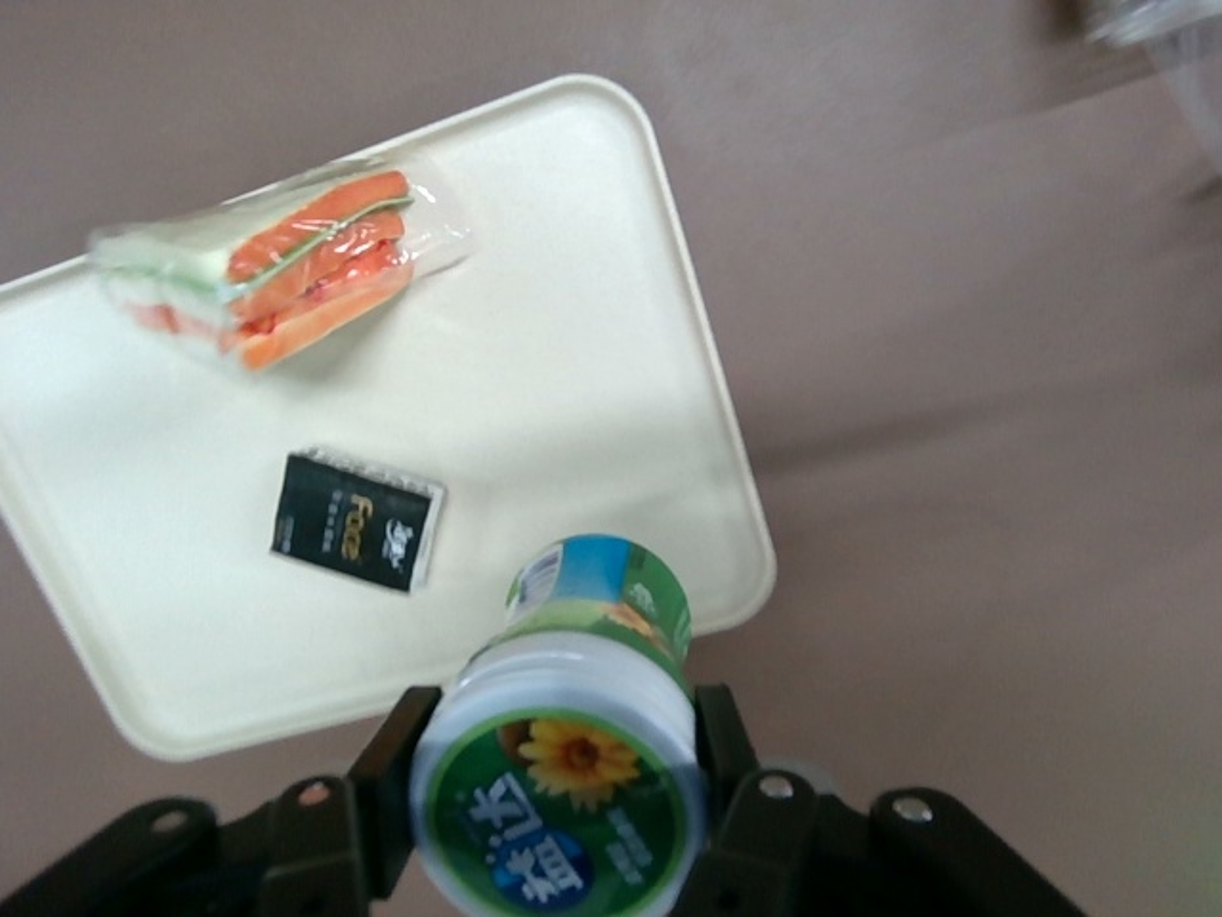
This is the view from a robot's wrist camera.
What's the distance to the small black packet at x=354, y=516 from the camera position? Answer: ~35.1 centimeters
Give your best guess for how wide the small black packet at x=354, y=516 is. Answer: ~7.5 centimeters
what is distance of the tray at x=545, y=381 to the camera Answer: ~35.6 centimeters
